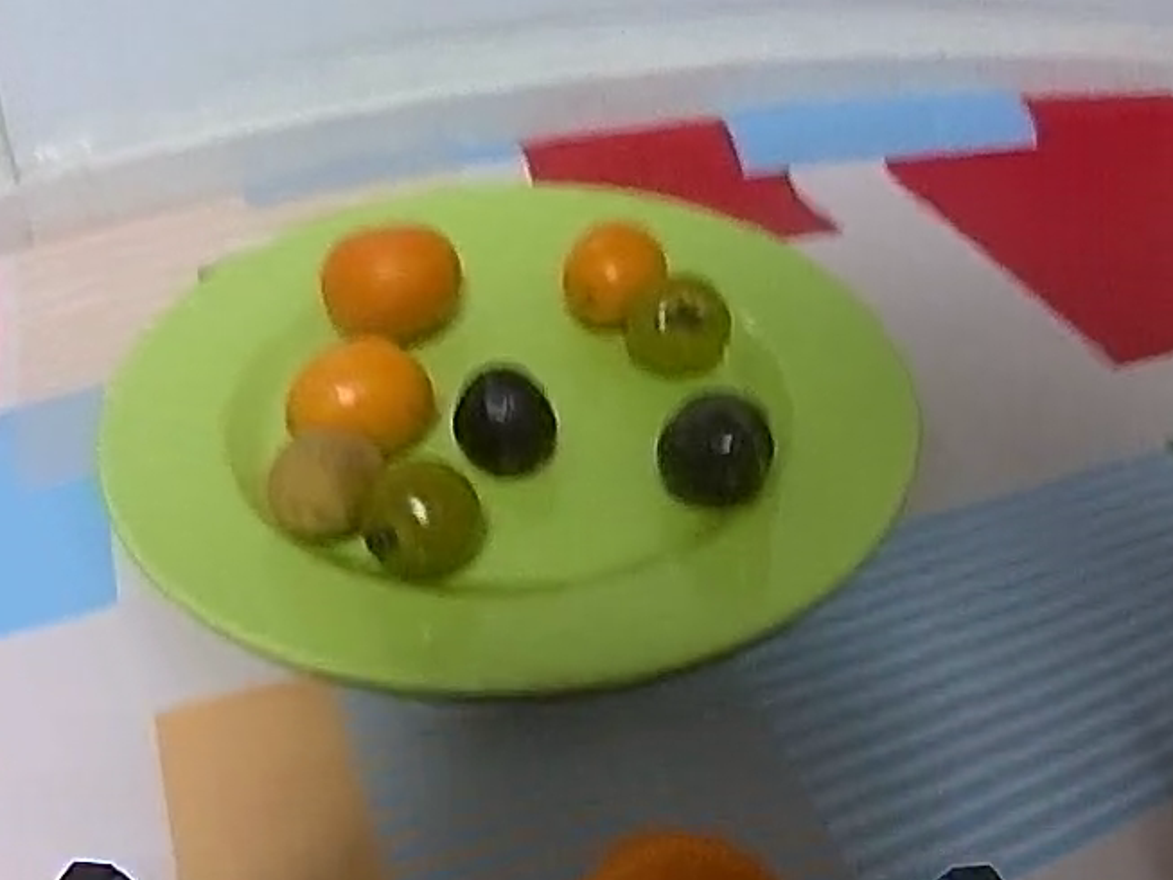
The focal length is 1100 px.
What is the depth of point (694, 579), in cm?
24.5
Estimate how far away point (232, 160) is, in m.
0.37
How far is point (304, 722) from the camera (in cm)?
23.4
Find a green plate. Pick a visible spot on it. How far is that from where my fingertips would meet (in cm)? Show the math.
Where the fingertips would meet: at (527, 867), depth: about 13.1 cm
Green plate: at (597, 582), depth: about 25.1 cm
Ahead = object depth - fingertip depth = 25.1 - 13.1 = 12.0 cm
Right of the fingertips: about 1.6 cm
Down from the fingertips: about -3.4 cm
Total distance = sqrt(ahead^2 + right^2 + down^2) = sqrt(12.0^2 + 1.6^2 + (-3.4)^2) = 12.6 cm
